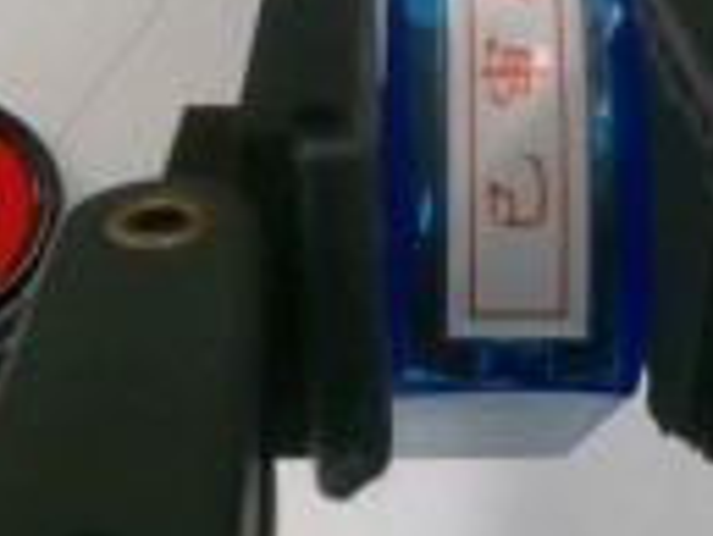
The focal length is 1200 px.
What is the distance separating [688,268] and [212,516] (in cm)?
4.8

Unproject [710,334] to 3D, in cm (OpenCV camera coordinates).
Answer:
(2.6, 0.5, 8.9)

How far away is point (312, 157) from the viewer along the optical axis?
0.084 metres

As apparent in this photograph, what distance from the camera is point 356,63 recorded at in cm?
9.4

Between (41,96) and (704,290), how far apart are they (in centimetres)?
23.5

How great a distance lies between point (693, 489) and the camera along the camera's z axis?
0.869 ft

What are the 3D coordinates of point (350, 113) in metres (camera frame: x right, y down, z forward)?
(0.000, -0.011, 0.087)

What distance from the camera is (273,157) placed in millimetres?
85

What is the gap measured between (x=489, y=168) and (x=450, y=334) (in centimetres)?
1.4

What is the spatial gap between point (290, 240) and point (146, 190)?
11 mm

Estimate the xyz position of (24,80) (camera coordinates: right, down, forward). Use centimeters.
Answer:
(-8.2, -4.7, 29.7)

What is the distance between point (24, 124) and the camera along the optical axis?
10.86 inches

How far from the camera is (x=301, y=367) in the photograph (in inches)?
3.61

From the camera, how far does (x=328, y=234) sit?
0.283 feet

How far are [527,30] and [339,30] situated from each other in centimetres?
1.7

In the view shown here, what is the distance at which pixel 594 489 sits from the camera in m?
0.261

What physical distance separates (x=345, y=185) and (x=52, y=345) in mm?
25

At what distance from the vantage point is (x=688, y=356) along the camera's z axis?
0.093m
